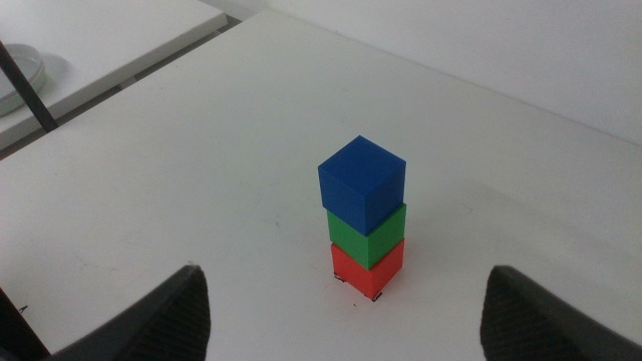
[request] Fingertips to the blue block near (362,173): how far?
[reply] around 229 mm
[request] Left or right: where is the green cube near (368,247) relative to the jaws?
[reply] right
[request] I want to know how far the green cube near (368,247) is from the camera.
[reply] around 377 mm
